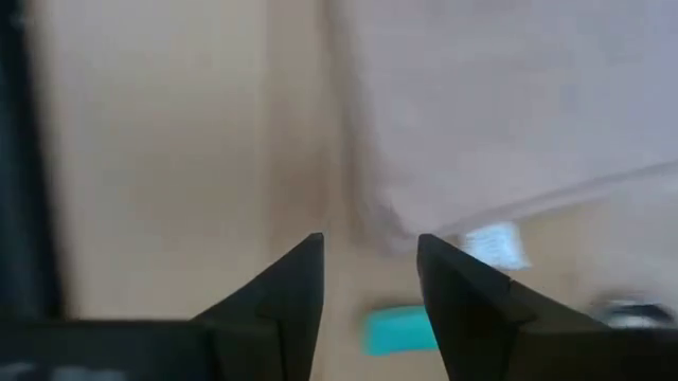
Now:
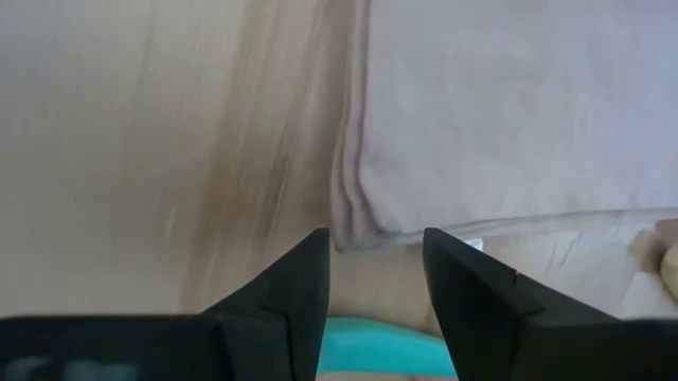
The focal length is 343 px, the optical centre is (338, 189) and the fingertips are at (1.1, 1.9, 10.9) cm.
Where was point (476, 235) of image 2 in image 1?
[503, 219]
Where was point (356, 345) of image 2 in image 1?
[412, 328]
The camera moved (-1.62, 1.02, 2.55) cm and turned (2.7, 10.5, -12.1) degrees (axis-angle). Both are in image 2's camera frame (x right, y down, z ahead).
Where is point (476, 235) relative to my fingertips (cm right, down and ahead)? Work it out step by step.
Match in image 1: (503, 219)
Lens distortion: small
Corrected for the turn = (503, 219) rotated by (-2.7, -10.5, 12.1) degrees = (422, 259)
Disparity in x = 422 − 476 = -54 px
Pixels from centre = 422 − 338 = 84 px
Depth = (focal length × move right − pixels from centre × move ahead) ÷ disparity = (343 × (-1.62) − 84 × 2.55) ÷ (-54) = (-555.66 − 214.2) ÷ (-54) = -769.86 ÷ (-54) = 14.3 cm
Right of the camera = (x − centre x) × depth ÷ focal length = (476 − 338) × 14.3 ÷ 343 = 5.8 cm
Down from the camera = (y − centre y) × depth ÷ focal length = (235 − 189) × 14.3 ÷ 343 = 1.9 cm
Offset = (right, down, depth) − fingertips = (5.8, 1.9, 14.3) − (1.1, 1.9, 10.9) = (4.7, 0.0, 3.4) cm
Between the fingers? no
